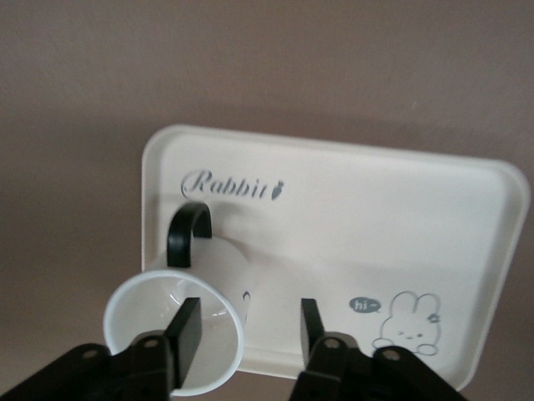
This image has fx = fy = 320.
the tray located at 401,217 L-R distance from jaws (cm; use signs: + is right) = 12
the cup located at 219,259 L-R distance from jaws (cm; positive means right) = -3
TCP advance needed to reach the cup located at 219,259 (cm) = 8
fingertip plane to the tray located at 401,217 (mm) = 108
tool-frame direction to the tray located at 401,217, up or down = up
